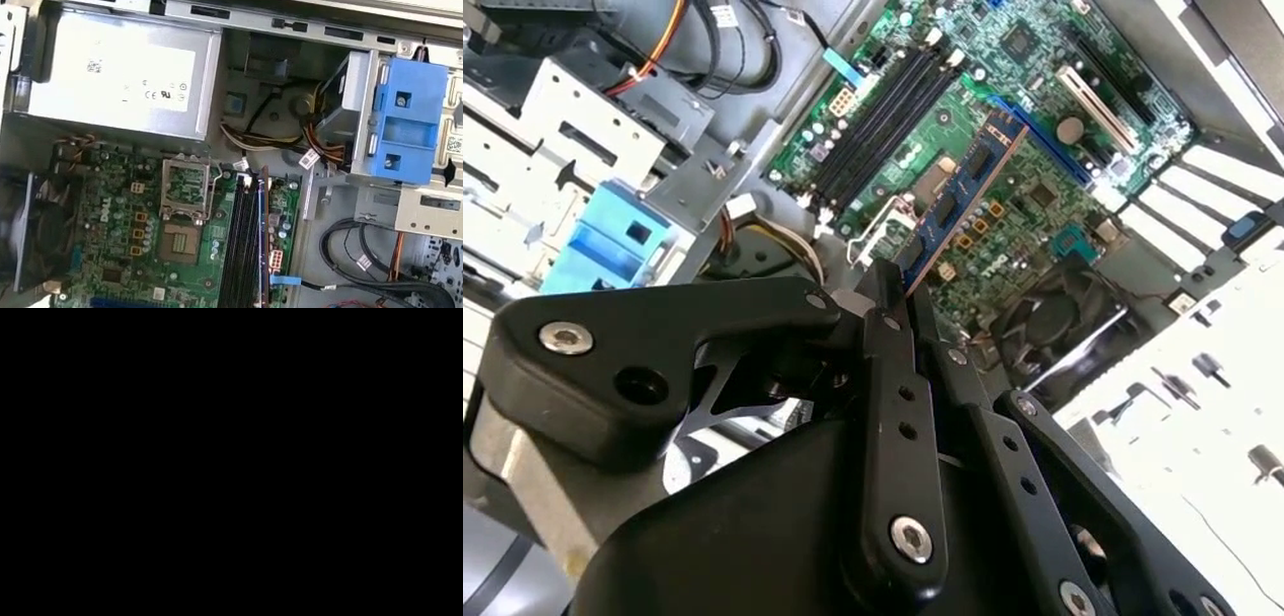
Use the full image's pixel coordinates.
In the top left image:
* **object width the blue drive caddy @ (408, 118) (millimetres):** 46
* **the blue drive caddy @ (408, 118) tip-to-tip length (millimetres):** 81
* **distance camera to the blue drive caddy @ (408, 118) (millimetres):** 272
